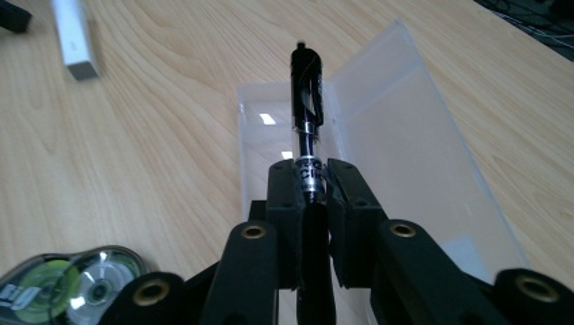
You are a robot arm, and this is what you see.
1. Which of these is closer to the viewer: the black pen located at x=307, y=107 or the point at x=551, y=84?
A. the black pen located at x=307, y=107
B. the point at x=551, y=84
A. the black pen located at x=307, y=107
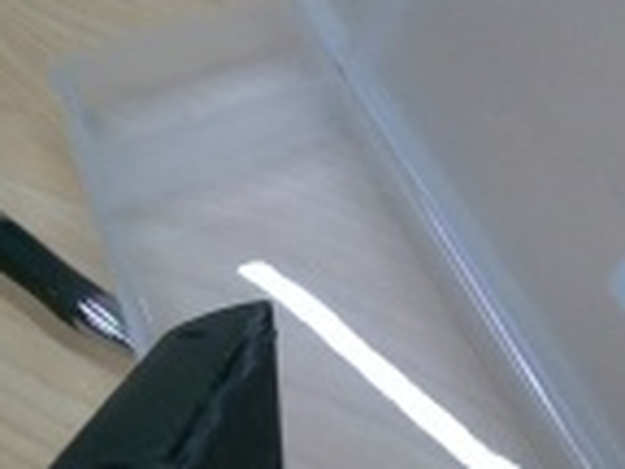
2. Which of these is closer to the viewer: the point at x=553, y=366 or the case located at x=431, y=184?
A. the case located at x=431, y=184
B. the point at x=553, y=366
B. the point at x=553, y=366
